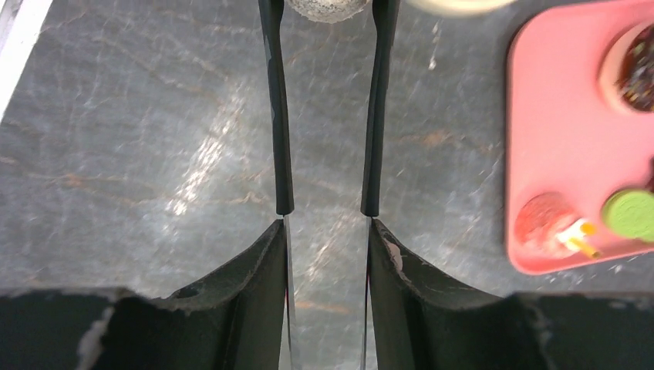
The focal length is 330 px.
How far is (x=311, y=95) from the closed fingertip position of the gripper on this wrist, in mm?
128

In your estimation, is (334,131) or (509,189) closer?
(334,131)

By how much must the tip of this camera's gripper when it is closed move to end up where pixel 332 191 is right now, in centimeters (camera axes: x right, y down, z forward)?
(0.2, -1.4, 11.7)

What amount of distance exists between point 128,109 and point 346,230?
0.603ft

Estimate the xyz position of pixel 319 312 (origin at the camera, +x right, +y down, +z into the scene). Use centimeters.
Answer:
(-1.1, 11.2, 29.5)

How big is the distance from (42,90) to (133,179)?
0.078 metres

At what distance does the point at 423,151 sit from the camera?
26.8 centimetres

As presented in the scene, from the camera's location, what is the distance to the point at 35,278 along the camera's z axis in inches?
9.90

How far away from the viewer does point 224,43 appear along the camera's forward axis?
8.94 inches

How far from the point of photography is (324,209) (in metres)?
0.269

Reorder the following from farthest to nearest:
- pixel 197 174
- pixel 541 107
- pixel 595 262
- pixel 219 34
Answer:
pixel 595 262 → pixel 541 107 → pixel 197 174 → pixel 219 34

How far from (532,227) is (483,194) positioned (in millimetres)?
49

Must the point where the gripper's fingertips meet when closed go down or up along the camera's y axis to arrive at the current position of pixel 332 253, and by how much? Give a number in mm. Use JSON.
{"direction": "down", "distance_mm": 38}

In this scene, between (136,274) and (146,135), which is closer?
(146,135)

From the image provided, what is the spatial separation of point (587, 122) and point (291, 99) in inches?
9.74

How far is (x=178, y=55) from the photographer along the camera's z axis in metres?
0.225

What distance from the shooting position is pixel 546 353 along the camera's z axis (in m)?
0.031

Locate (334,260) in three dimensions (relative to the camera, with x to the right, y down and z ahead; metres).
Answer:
(0.002, 0.064, 0.283)

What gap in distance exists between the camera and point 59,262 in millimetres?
251

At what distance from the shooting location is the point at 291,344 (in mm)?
300

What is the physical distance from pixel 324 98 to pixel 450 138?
0.107 m

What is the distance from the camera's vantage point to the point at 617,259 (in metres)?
0.327

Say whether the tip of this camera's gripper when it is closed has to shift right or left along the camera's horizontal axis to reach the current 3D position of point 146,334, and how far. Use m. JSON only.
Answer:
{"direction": "left", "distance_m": 0.020}

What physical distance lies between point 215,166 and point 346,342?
0.647 feet

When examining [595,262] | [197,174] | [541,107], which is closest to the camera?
[197,174]

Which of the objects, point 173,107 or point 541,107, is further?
point 541,107

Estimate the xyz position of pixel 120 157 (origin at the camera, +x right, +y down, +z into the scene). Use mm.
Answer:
(-152, -20, 237)
